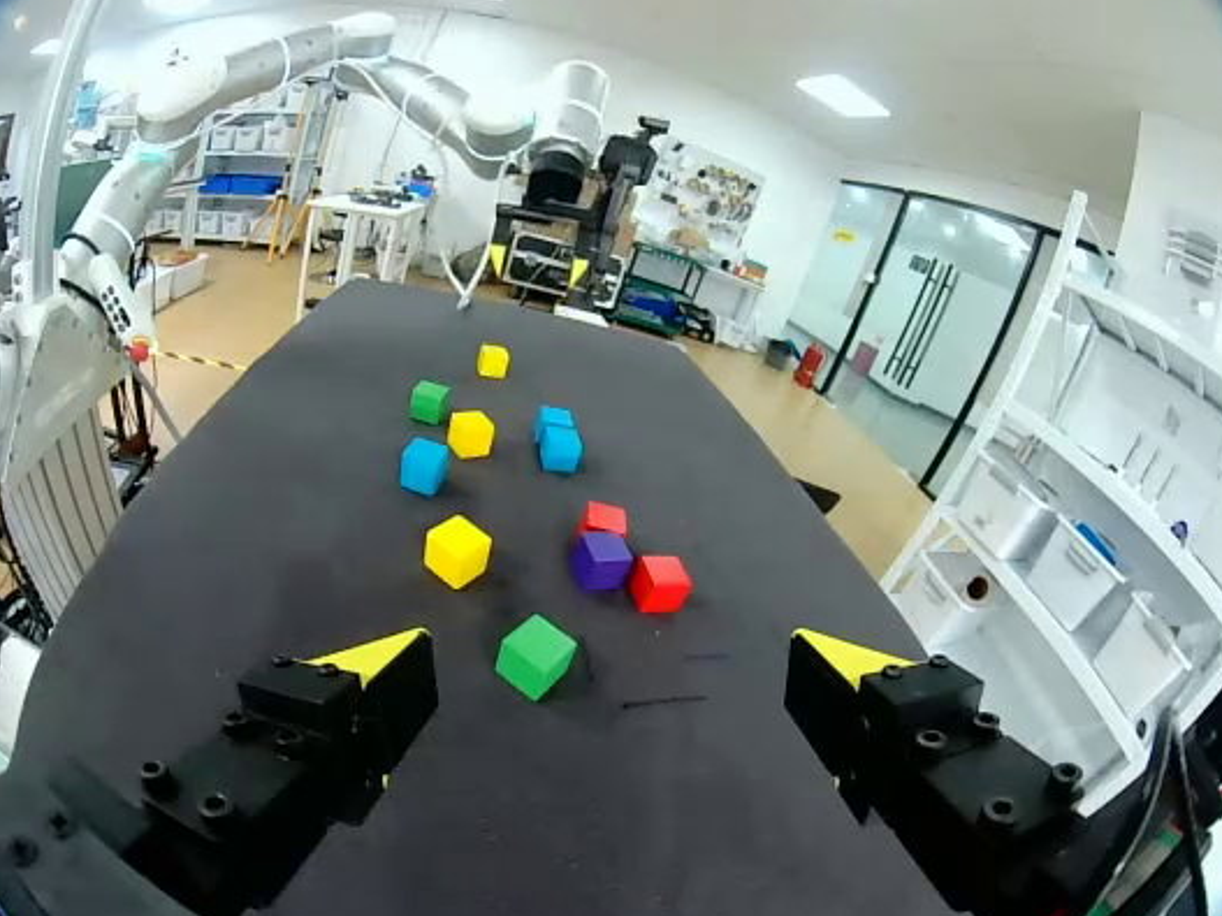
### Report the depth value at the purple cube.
~32.5 cm.

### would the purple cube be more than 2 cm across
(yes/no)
Yes.

